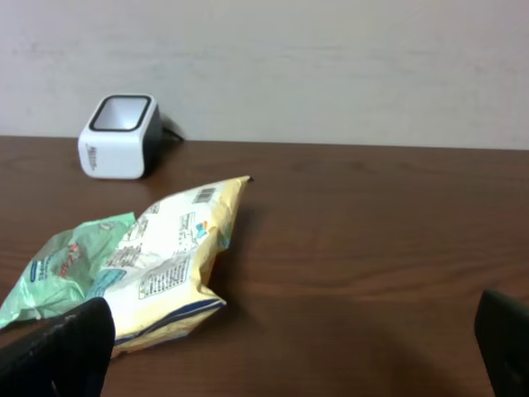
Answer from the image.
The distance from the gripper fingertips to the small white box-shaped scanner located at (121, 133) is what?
44.9 centimetres
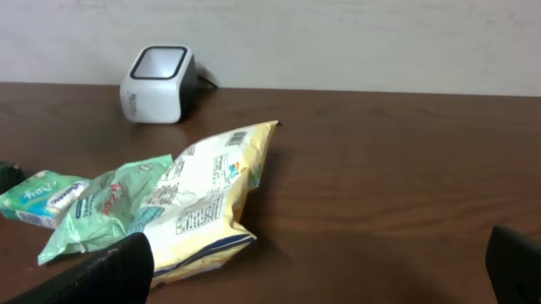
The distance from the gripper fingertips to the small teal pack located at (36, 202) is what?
33.5 centimetres
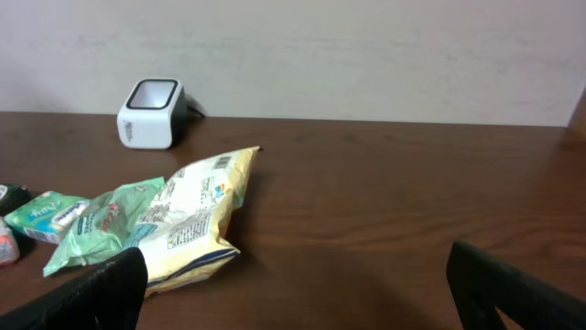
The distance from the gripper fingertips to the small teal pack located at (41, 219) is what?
33.5 centimetres
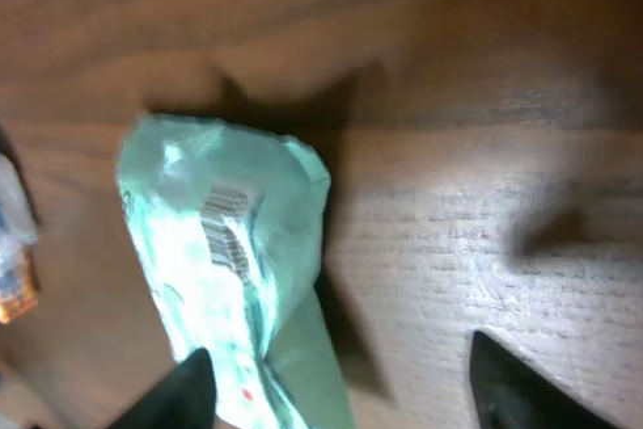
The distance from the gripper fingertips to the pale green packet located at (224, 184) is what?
4.9 centimetres
